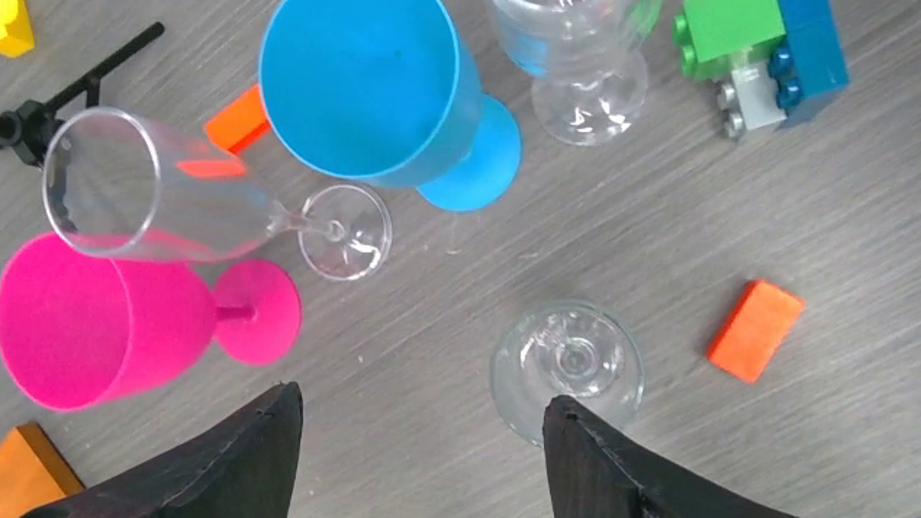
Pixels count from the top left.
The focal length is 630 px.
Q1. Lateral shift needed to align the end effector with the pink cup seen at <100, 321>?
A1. 17.5 centimetres left

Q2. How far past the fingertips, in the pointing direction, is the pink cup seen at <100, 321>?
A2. 13.5 centimetres

